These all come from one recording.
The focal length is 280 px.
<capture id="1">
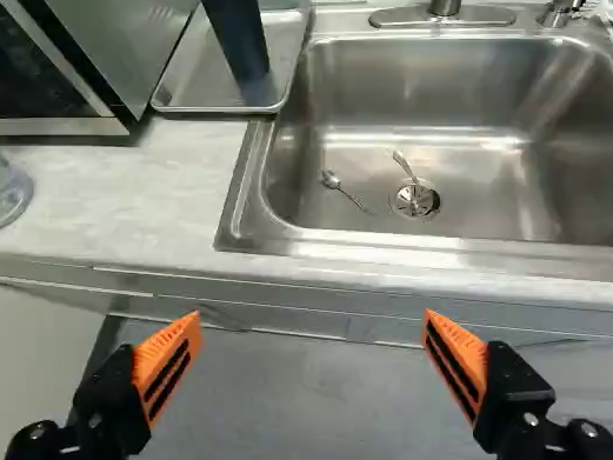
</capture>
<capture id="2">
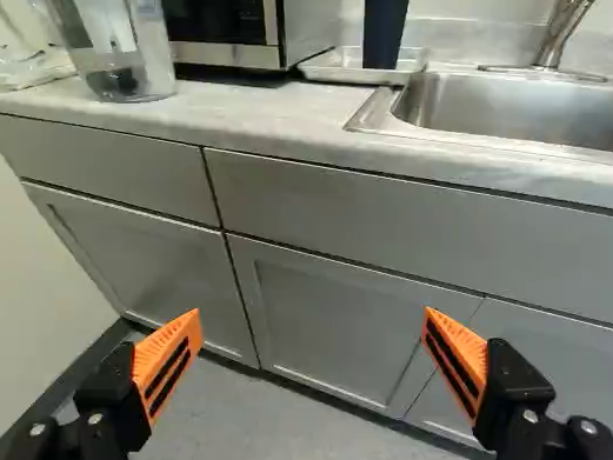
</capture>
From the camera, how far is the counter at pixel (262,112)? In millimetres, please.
440 mm or so.
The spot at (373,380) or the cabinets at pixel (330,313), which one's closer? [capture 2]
The cabinets at pixel (330,313).
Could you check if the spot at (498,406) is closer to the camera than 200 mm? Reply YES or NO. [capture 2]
YES
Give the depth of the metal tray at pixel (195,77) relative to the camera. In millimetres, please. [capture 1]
552 mm from the camera.
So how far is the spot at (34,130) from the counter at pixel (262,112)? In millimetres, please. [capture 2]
Around 500 mm.
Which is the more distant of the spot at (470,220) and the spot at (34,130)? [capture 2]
It's the spot at (34,130).
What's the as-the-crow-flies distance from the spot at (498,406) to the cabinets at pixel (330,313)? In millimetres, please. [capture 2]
484 mm or so.
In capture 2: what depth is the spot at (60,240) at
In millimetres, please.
That's 872 mm.
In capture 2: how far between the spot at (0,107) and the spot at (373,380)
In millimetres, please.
Looks like 1035 mm.
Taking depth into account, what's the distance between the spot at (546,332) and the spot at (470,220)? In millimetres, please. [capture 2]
About 238 mm.
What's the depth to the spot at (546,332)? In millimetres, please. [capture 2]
402 mm from the camera.
